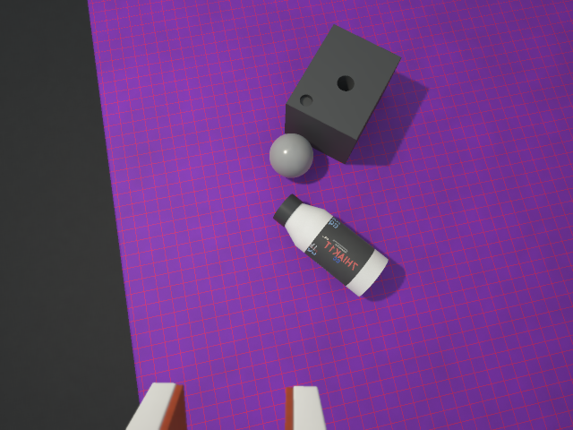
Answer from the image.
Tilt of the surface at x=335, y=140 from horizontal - 90°
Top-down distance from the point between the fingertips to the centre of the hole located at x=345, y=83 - 22.9 cm
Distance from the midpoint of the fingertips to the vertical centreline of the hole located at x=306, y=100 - 20.4 cm
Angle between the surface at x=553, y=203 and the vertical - 90°
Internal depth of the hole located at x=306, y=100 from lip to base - 0.5 cm
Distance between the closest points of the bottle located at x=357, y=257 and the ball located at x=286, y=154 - 1.8 cm
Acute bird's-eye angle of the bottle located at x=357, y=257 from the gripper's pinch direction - 38°
